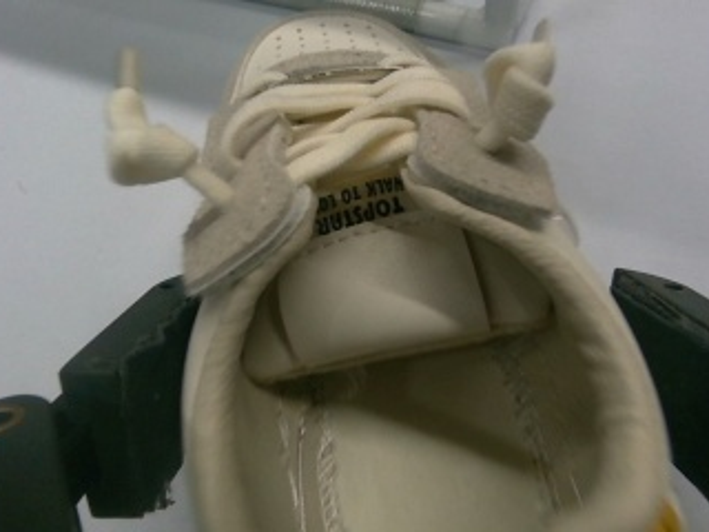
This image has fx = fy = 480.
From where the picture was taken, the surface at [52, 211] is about 158 millimetres away.
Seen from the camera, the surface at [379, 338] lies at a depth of 73 millimetres.
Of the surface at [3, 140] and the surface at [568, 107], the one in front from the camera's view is the surface at [568, 107].
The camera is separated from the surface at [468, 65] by 166 millimetres.
